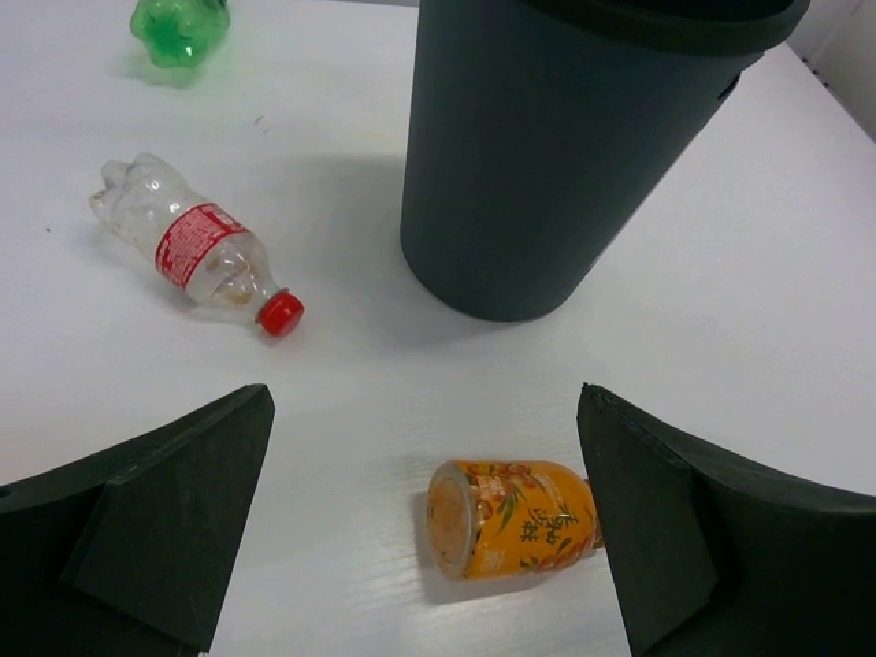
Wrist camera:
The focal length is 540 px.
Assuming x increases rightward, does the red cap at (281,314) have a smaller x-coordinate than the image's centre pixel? Yes
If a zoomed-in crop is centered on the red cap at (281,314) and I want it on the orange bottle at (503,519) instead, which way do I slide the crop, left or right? Right
